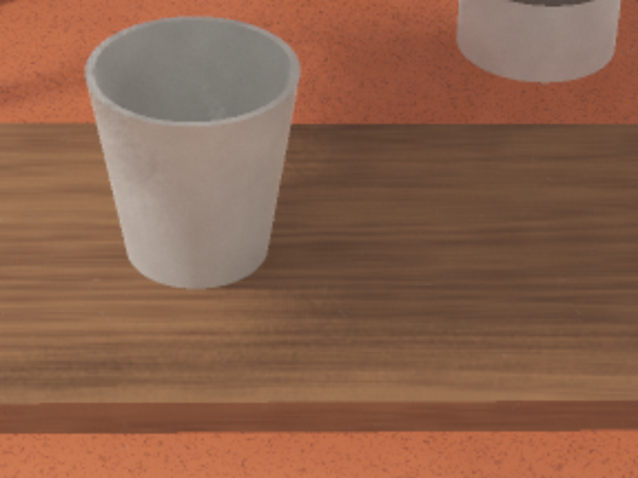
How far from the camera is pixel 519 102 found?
929 mm

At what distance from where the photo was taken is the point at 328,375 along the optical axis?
29.22 inches

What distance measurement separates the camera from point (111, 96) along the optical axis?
2.559 ft

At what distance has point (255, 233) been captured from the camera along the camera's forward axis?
779mm

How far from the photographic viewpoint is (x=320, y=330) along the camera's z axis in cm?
76.4

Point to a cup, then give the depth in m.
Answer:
(193, 171), 0.742 m

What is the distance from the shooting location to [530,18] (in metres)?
0.925
